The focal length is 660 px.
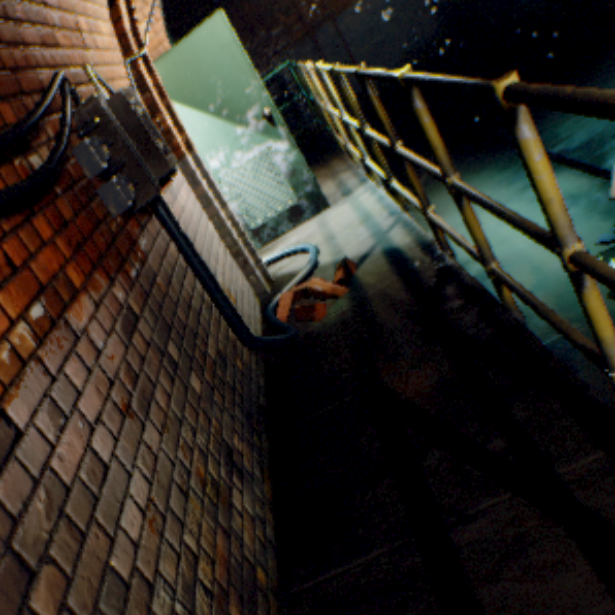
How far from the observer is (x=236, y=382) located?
366cm

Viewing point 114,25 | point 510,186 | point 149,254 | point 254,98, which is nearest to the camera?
point 149,254

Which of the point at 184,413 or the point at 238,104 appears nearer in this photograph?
the point at 184,413

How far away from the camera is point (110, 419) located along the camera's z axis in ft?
6.37

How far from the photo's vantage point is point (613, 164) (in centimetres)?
678

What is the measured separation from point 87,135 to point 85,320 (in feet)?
4.60

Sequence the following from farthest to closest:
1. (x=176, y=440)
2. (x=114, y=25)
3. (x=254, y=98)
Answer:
(x=254, y=98) → (x=114, y=25) → (x=176, y=440)

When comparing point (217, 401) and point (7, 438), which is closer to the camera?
point (7, 438)

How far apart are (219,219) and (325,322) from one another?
61.0 inches

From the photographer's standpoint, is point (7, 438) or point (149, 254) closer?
point (7, 438)

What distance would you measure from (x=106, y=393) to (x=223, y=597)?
77 centimetres

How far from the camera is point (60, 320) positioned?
78.1 inches

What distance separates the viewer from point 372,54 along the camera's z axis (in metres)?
13.7

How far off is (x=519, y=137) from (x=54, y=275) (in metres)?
1.41

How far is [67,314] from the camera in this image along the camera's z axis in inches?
80.8

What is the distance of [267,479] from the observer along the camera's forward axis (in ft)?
10.5

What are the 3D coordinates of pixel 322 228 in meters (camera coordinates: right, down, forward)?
(0.10, -0.72, 6.90)

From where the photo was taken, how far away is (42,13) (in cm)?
337

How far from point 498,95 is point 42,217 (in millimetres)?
1443

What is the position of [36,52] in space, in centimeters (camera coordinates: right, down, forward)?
(-123, -111, 306)

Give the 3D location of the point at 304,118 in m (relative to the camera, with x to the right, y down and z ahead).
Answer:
(-0.20, -3.50, 13.91)

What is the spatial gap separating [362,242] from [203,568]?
4.12 m

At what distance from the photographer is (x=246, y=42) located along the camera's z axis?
43.9 feet
